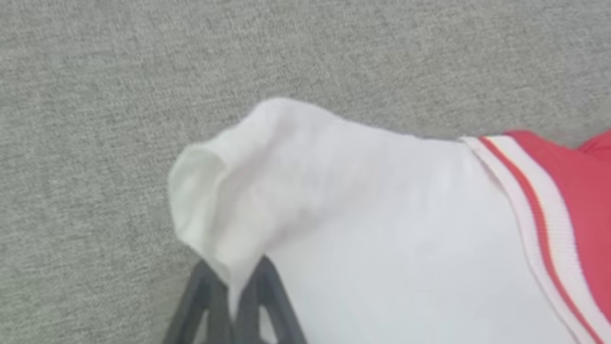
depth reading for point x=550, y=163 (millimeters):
189
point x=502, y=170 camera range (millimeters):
182
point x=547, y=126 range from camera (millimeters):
208
